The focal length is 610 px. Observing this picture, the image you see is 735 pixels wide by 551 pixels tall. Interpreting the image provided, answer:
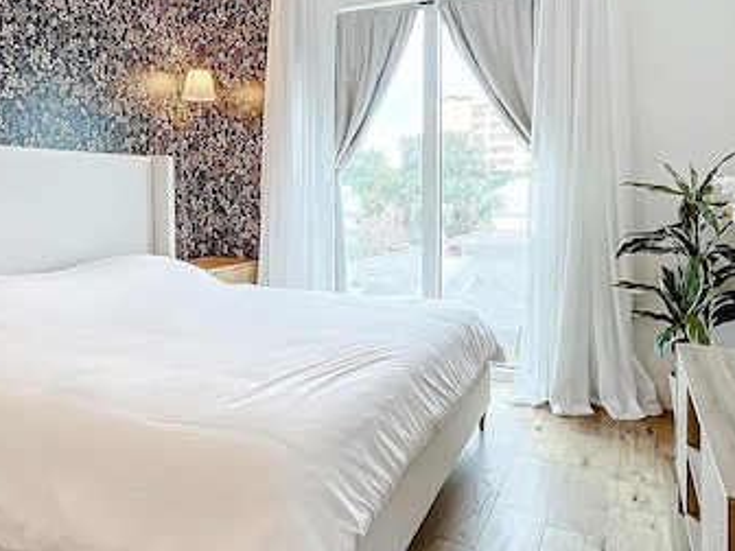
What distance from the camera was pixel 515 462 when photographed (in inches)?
108

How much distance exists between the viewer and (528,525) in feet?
7.39

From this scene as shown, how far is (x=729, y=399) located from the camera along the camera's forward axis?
5.65ft

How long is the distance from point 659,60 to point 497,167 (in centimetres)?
103

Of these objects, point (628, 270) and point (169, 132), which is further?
point (169, 132)

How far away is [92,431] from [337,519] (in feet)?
1.88

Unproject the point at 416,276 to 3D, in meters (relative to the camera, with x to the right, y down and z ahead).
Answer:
(0.31, -0.01, 4.04)

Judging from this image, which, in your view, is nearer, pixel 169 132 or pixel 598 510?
pixel 598 510

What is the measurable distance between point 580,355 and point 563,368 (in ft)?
0.39

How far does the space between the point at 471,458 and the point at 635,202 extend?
166cm

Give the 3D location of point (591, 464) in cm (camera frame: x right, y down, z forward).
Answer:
(95, 79, 274)

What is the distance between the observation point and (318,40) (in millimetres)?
3889

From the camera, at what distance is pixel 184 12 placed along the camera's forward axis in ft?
13.5

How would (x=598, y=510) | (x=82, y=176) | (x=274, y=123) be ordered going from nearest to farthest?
(x=598, y=510) < (x=82, y=176) < (x=274, y=123)

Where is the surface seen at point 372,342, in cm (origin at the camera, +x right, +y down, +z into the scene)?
(1, 21, 206)

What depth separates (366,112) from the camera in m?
3.98

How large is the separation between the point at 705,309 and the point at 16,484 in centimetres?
288

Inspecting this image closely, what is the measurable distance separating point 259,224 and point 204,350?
2.44 meters

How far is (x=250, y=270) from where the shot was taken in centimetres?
414

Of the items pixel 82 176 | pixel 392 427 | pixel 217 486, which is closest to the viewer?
pixel 217 486

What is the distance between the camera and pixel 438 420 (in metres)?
1.92

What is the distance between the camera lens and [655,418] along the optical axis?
331 cm

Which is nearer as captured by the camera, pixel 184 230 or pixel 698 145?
pixel 698 145
